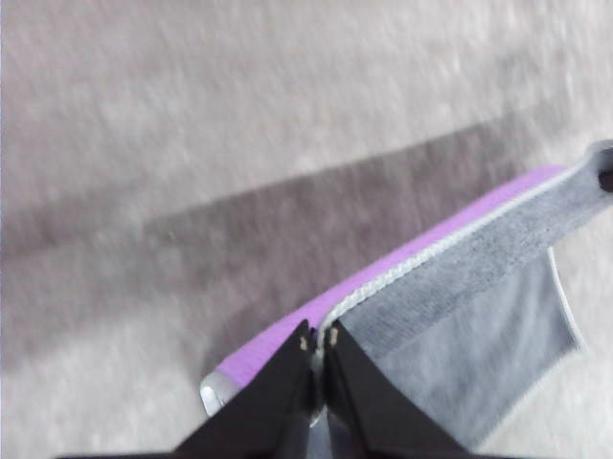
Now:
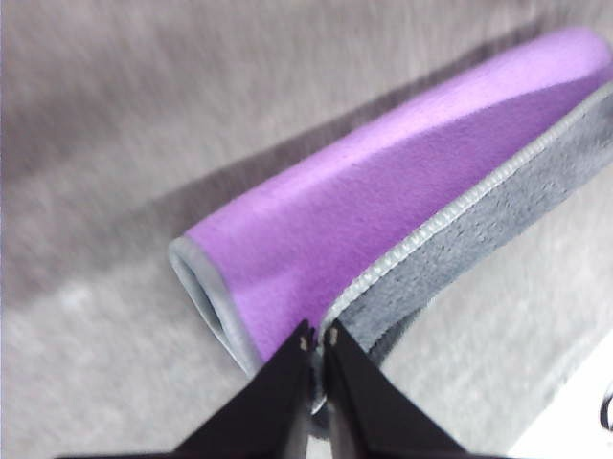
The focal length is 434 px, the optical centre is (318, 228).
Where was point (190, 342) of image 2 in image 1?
out of view
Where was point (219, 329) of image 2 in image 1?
out of view
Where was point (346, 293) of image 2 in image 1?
moved
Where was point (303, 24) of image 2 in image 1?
[338, 248]
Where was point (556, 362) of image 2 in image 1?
out of view
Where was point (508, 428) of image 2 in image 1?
out of view
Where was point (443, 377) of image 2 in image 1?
out of view
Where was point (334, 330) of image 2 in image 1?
on the gripper
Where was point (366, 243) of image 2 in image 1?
hidden
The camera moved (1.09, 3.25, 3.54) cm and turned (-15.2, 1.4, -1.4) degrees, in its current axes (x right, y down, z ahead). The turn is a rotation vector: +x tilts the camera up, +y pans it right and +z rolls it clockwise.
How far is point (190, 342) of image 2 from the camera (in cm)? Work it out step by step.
Same point in image 1: out of view, so can't triangulate
Depth ~ 16.4 cm
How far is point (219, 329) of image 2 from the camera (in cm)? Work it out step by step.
Same point in image 1: out of view, so can't triangulate
Depth ~ 16.2 cm
